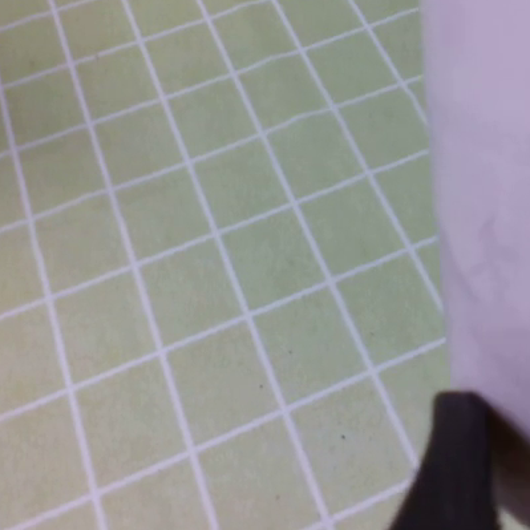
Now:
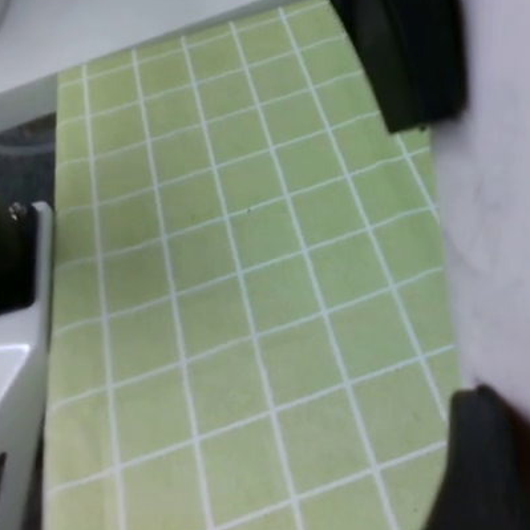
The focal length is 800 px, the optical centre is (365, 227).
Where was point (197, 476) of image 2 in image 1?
[52, 335]
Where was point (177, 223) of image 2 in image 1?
[14, 73]
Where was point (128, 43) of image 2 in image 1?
out of view
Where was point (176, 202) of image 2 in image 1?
[11, 50]
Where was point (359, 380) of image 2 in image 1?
[228, 229]
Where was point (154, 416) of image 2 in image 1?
[0, 277]
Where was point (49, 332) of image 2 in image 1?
out of view
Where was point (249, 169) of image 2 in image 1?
[95, 12]
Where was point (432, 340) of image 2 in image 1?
[304, 185]
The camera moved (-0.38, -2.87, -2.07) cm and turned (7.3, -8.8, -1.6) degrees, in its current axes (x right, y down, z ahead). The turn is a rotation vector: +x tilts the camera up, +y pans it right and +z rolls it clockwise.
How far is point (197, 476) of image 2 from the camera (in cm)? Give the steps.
Match in image 1: (52, 335)
Lens distortion: small
Without the rotation = (52, 335) rotated by (-7.3, 8.8, 1.6) degrees = (177, 427)
Shift in y = 427 - 476 = -49 px
Pixels from centre = 427 - 227 = 200 px
Depth = (focal length * move down - pixels from centre * move ahead) / shift = (800 * (-2.87) - 200 * (-2.07)) / (-49) = (-2296 - (-414)) / (-49) = -1882 / (-49) = 38.4 cm
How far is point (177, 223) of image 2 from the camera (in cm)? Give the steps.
Match in image 1: (14, 73)
Lens distortion: small
Without the rotation = (14, 73) rotated by (-7.3, 8.8, 1.6) degrees = (159, 175)
Shift in y = 175 - 223 = -48 px
Pixels from centre = 175 - 227 = -52 px
Depth = (focal length * move down - pixels from centre * move ahead) / shift = (800 * (-2.87) - (-52) * (-2.07)) / (-48) = (-2296 - 107.64) / (-48) = -2403.64 / (-48) = 50.1 cm
